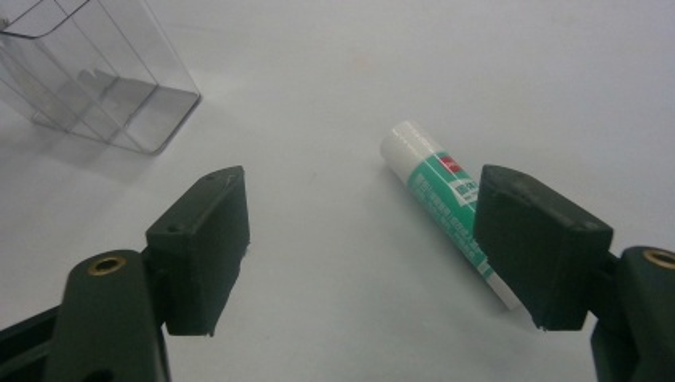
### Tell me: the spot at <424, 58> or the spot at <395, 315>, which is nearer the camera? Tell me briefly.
Going with the spot at <395, 315>.

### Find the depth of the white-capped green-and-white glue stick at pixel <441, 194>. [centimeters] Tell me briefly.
It's about 15.3 cm away.

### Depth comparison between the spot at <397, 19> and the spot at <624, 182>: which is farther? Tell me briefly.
The spot at <397, 19> is the farther one.

